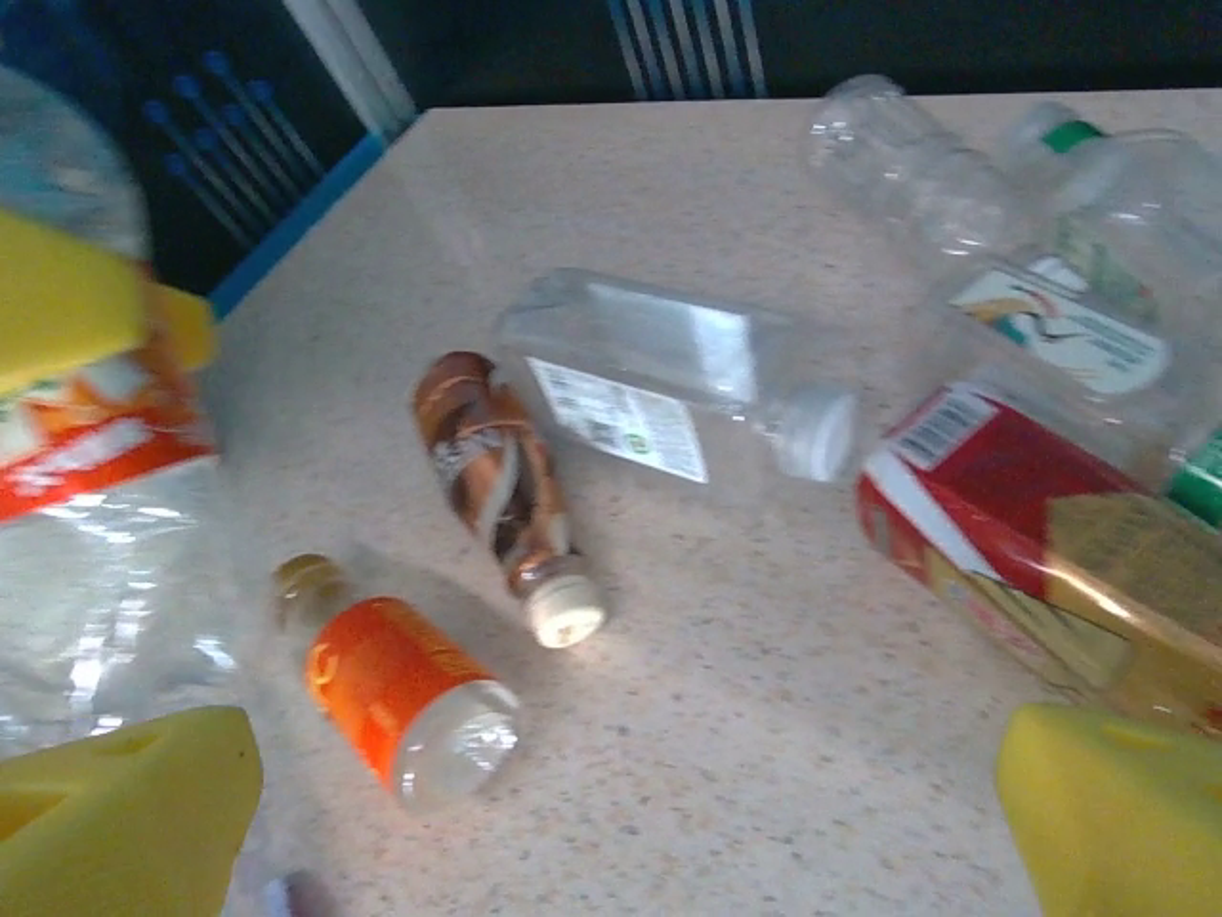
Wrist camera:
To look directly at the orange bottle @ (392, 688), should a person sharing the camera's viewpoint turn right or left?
left

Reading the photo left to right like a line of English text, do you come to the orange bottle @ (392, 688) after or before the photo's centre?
before

